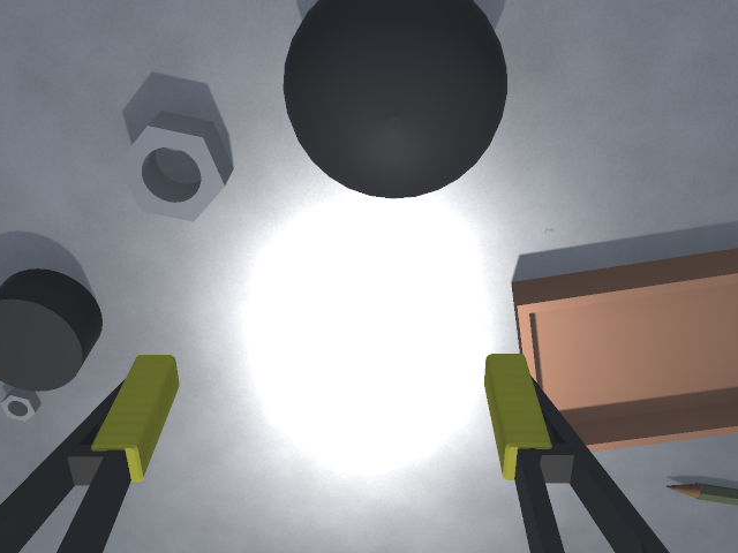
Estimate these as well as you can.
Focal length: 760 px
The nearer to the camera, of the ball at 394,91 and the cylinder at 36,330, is the ball.
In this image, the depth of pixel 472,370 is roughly 32.2 cm.
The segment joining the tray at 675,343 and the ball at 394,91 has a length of 17.8 cm.
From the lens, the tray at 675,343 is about 30.8 cm away.
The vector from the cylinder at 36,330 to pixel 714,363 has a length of 26.9 cm.
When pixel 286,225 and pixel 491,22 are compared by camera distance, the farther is pixel 286,225.
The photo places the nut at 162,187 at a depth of 27.5 cm.
